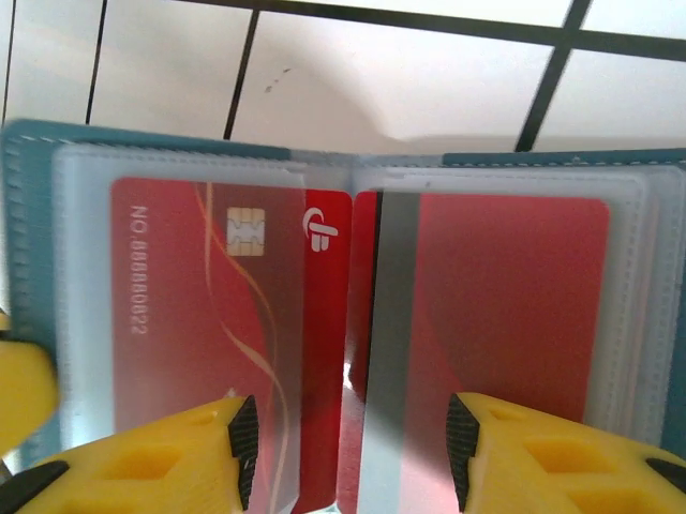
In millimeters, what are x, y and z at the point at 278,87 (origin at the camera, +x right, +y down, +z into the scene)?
(-21, -57, 138)

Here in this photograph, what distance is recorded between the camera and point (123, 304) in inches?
3.32

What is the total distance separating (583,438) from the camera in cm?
6.8

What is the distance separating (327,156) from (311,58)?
0.108ft

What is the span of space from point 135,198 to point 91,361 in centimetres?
3.4

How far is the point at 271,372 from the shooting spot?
0.332 feet

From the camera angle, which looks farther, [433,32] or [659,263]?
[433,32]

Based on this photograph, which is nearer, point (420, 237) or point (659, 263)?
point (659, 263)

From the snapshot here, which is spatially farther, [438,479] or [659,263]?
[438,479]

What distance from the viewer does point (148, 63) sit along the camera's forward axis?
17.6 cm

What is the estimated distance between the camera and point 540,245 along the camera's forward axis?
80mm

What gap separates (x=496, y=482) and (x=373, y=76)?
0.338 feet

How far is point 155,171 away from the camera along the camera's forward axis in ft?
0.276

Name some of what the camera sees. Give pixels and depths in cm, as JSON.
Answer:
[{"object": "holder", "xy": [27, 237], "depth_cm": 7.8}, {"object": "red credit card", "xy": [205, 311], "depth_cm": 9.1}]

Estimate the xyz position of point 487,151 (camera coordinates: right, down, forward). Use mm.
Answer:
(35, -27, 103)

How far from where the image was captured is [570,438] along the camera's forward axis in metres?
0.069

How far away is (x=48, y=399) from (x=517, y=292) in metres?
0.095

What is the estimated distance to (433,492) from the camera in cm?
9.9
